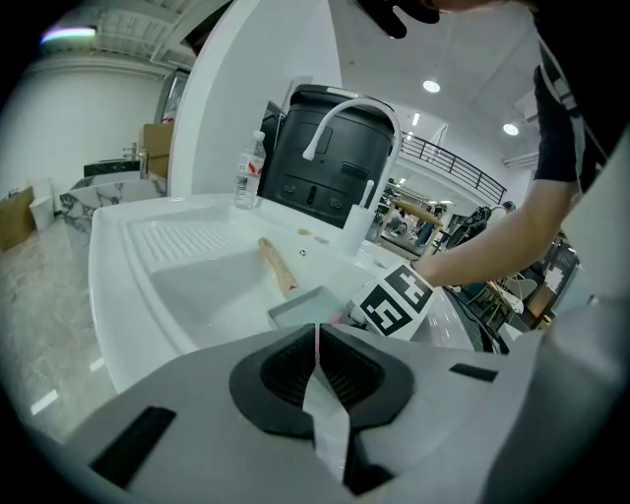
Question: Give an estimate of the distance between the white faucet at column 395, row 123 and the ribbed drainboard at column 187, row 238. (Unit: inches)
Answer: approximately 19.5 in

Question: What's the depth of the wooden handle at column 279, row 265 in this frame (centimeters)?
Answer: approximately 34.0 cm

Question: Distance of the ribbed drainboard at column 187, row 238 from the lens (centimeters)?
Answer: approximately 25.3 cm

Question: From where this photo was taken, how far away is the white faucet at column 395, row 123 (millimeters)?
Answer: approximately 230 mm

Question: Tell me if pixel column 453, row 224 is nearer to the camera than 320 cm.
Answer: no

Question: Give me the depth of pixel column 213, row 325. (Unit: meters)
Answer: approximately 0.227 m

